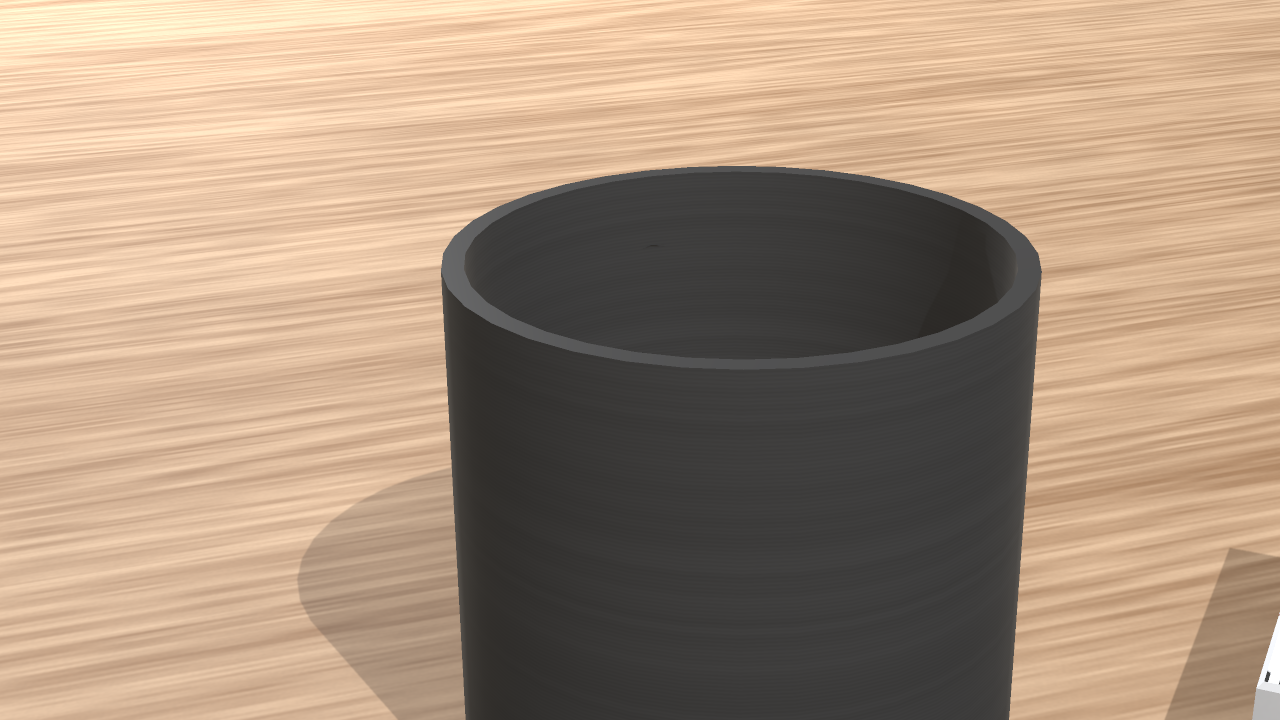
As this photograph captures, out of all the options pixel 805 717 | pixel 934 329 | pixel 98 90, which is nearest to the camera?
pixel 805 717

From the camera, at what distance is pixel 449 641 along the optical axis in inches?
12.47

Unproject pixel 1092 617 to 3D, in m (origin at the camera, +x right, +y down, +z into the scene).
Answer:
(0.075, 0.043, 0.321)

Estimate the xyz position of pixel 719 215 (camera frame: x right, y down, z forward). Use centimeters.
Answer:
(1.2, -2.2, 29.4)

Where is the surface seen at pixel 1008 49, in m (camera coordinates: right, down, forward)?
(0.130, -0.110, 0.683)

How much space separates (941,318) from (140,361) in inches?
8.37

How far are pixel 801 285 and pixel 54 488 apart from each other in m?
0.160

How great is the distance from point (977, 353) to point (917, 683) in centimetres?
4.4

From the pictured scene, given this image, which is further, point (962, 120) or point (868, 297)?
point (962, 120)

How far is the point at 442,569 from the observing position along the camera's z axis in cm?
33.9

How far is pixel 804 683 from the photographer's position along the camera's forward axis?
0.238 meters

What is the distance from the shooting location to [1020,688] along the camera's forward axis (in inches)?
11.88

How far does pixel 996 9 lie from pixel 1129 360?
0.349 metres

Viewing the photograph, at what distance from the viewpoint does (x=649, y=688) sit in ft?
0.788

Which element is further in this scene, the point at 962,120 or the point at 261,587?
the point at 962,120

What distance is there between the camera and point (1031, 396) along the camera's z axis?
0.255 m

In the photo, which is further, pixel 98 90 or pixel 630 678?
pixel 98 90

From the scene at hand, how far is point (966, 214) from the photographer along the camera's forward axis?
0.894 feet

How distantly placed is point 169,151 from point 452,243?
340 millimetres

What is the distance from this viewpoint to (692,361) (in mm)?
224

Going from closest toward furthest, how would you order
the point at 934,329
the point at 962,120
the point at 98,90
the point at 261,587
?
the point at 934,329
the point at 261,587
the point at 962,120
the point at 98,90

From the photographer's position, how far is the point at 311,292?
18.38 inches

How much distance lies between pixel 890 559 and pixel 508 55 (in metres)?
0.474
